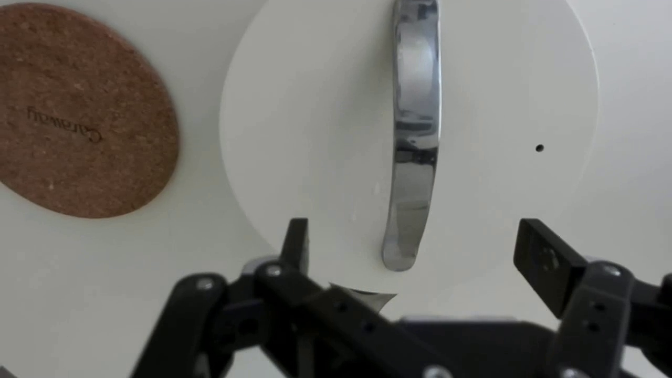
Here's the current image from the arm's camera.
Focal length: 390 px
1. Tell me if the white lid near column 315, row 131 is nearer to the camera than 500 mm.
yes
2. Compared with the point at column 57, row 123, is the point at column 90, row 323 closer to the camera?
no
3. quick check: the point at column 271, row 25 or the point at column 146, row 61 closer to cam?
the point at column 271, row 25
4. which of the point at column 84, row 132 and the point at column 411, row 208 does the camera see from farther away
the point at column 84, row 132
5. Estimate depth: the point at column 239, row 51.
about 190 mm
